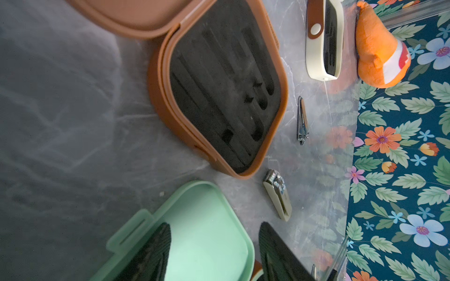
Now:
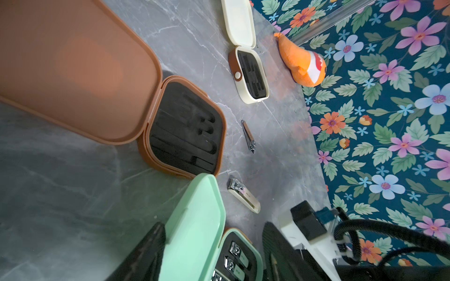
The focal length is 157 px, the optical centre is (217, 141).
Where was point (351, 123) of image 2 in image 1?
[408, 148]
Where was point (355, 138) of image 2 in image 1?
[405, 165]
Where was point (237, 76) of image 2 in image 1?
[313, 31]
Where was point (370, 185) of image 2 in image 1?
[402, 223]
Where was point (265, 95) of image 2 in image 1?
[334, 74]
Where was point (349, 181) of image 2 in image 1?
[377, 211]
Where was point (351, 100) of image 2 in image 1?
[419, 120]
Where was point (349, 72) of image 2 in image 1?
[432, 83]
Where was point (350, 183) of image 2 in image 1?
[377, 213]
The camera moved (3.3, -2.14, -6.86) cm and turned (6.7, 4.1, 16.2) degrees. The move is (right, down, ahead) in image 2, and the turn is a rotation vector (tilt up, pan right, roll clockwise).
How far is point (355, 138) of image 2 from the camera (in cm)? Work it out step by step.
In image 1: (405, 165)
Lens distortion: small
Corrected for the turn = (405, 165) rotated by (-6.7, -4.1, -16.2) degrees = (382, 133)
Parallax in x = 382 - 355 = 27 px
Pixels from centre = 382 - 217 = 165 px
Depth = (focal length * move right - pixels from centre * move ahead) / parallax = (157 * 3.3 - 165 * (-6.86)) / 27 = (518.1 - (-1131.9)) / 27 = 1650 / 27 = 61.1 cm
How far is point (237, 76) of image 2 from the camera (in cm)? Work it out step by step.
In image 1: (313, 31)
Lens distortion: small, but non-square pixels can throw off triangulation
Estimated depth ≈ 29.0 cm
